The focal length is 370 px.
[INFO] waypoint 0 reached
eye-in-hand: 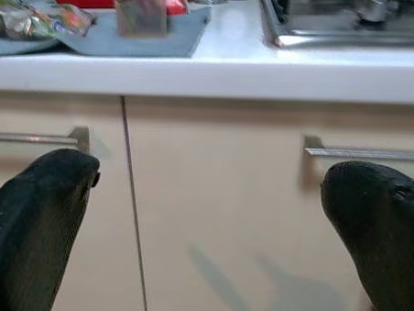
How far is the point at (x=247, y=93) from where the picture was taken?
0.343 meters
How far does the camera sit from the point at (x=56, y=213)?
0.075 meters
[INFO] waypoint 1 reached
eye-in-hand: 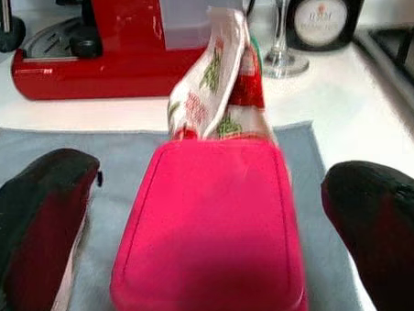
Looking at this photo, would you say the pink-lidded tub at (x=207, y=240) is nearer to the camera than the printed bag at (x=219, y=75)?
yes
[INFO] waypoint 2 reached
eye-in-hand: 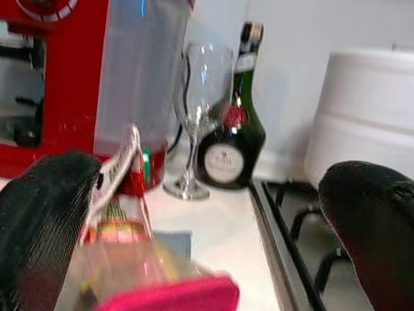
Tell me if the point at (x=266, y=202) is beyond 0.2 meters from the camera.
yes
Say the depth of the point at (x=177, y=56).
0.463 meters
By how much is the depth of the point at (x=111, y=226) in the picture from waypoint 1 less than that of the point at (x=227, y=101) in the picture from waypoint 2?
0.307 meters
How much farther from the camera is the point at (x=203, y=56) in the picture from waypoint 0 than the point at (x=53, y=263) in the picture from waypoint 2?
0.279 meters
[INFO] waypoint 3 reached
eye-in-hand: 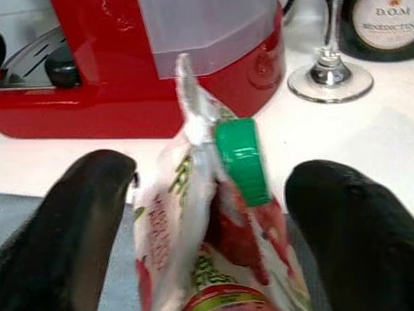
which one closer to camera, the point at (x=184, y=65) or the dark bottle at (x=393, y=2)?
the point at (x=184, y=65)
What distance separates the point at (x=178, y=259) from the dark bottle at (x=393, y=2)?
0.272 meters
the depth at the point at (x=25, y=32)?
0.508 meters
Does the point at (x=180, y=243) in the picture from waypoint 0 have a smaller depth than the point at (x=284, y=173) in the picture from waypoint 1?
no
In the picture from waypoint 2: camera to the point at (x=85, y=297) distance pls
0.156 meters
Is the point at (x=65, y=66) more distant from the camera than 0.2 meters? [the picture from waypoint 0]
yes
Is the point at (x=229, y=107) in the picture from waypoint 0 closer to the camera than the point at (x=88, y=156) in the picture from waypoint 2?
no
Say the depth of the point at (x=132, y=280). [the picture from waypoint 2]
0.169 meters
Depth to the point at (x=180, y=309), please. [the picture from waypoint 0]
0.539 meters
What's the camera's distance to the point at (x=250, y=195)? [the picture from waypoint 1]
0.140 meters
